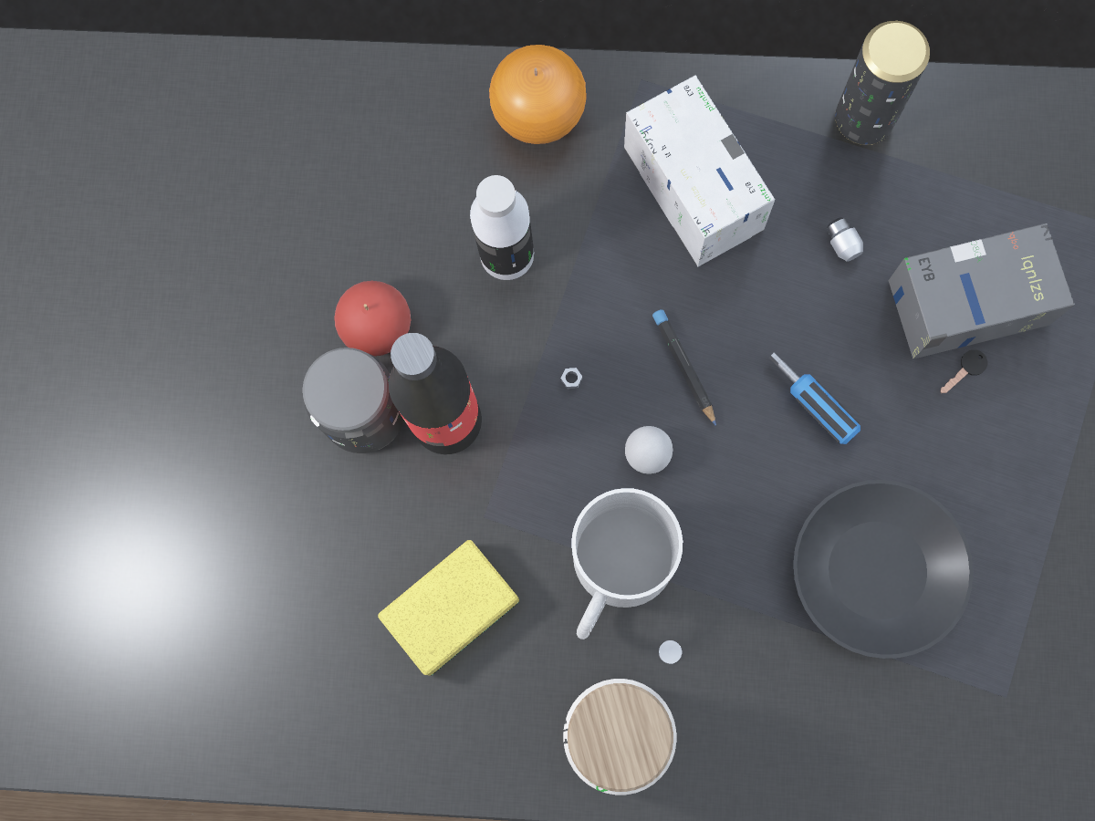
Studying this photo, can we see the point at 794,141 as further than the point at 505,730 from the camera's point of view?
Yes

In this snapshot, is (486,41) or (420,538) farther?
(486,41)

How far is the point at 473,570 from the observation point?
43.70 inches

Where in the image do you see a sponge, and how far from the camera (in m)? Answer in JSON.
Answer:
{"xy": [448, 608], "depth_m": 1.104}

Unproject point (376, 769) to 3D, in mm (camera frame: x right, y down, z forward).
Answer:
(-139, 292, 1115)

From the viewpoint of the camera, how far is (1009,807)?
1.094 m

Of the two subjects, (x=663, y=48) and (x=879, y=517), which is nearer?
(x=879, y=517)

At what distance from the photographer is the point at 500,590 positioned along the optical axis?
1106mm

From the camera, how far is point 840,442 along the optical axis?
1.145 m

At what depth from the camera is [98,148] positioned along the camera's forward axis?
1.235 meters

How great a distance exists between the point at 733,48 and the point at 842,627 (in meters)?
0.822

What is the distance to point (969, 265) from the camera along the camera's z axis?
3.678ft

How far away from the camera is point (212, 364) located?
46.85 inches

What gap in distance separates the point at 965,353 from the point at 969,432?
0.068 m

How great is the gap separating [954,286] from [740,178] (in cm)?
19.5

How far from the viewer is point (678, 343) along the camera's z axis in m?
1.170

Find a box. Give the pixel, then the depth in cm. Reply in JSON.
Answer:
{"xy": [697, 171], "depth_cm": 113.0}

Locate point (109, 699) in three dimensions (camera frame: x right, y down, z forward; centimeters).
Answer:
(-36.2, 23.9, 113.4)

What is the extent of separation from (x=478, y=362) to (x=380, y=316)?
0.099m
